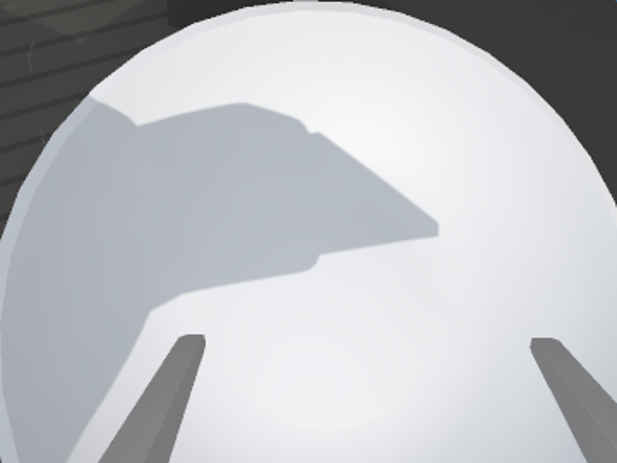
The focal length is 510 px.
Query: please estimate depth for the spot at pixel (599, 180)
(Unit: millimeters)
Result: 153 mm
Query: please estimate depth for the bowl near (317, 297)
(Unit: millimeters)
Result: 165 mm
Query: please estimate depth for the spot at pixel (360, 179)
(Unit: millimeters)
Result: 176 mm
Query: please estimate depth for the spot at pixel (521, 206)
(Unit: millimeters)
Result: 168 mm
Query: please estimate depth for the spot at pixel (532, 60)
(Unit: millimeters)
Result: 209 mm
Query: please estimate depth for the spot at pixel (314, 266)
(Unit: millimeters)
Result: 167 mm
